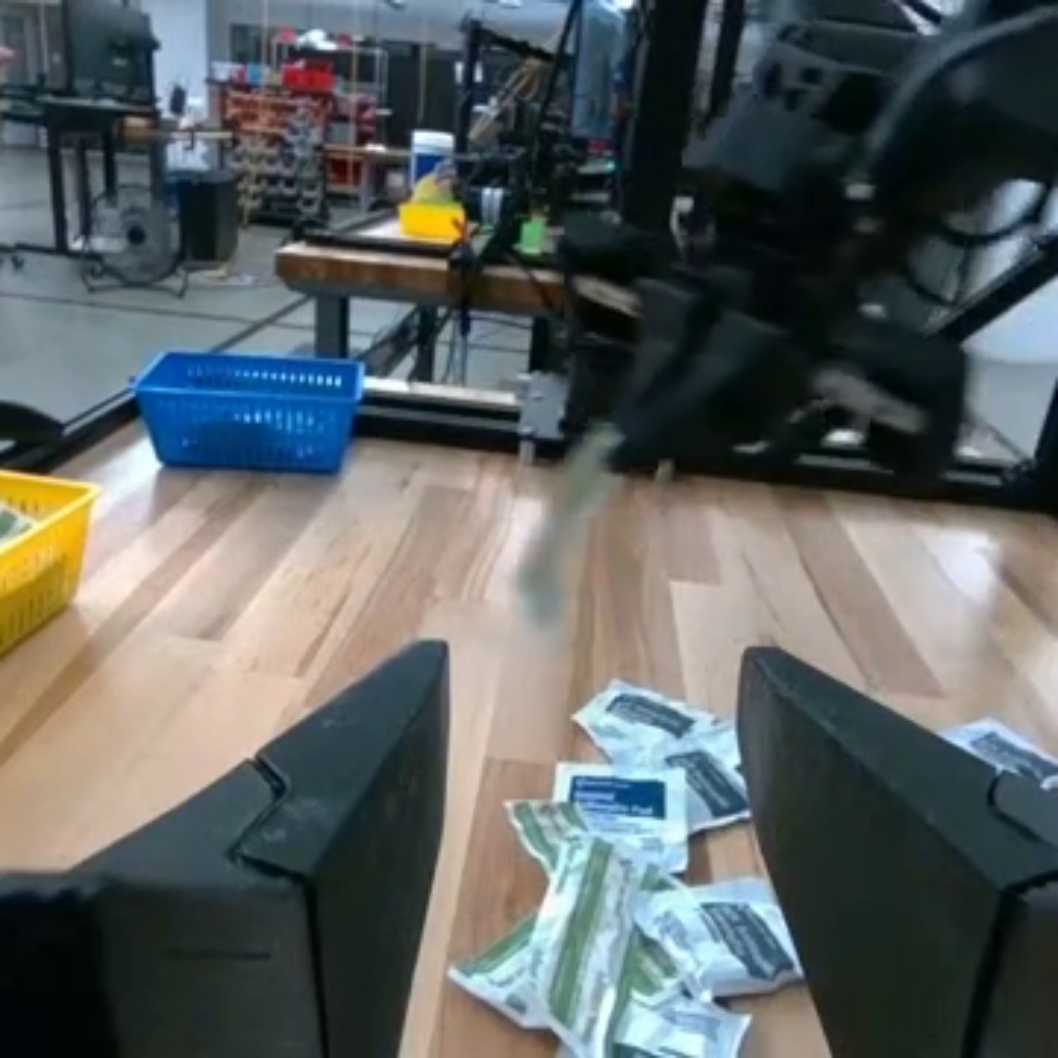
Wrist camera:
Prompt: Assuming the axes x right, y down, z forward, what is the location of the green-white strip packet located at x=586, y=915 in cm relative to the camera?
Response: (2.1, 12.2, 31.1)

